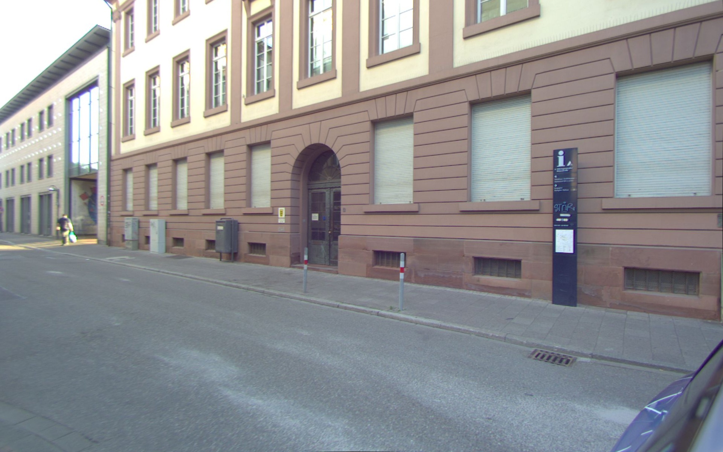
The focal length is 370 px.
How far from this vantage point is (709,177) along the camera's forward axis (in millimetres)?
6123

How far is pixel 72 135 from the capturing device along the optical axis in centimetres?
2615

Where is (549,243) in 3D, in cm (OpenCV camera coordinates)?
(376, 41, 728)

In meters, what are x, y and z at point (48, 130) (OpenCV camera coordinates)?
(-23.34, -6.67, 28.27)

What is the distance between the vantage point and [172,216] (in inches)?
650

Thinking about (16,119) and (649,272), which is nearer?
(649,272)

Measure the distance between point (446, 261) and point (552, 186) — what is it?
2.68 m

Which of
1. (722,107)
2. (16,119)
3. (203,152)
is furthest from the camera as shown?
(16,119)

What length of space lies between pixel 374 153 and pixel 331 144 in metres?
1.46

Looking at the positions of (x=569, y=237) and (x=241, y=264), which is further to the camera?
(x=241, y=264)

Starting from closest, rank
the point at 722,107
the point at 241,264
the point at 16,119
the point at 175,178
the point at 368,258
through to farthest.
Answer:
1. the point at 722,107
2. the point at 368,258
3. the point at 241,264
4. the point at 175,178
5. the point at 16,119

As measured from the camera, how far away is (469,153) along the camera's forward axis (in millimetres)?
8341

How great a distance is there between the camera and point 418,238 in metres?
9.01

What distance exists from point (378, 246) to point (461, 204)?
8.04 ft

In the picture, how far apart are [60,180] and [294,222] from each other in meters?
24.0

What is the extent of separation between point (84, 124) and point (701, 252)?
101 feet

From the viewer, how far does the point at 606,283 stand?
6.74 metres

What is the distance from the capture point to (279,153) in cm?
1218

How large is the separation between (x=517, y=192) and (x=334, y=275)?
5.03 meters

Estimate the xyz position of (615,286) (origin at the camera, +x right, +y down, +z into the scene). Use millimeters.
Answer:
(4600, 1102, 6640)

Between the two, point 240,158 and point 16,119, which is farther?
point 16,119

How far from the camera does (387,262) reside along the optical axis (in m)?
9.80

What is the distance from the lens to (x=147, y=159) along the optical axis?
1799 centimetres
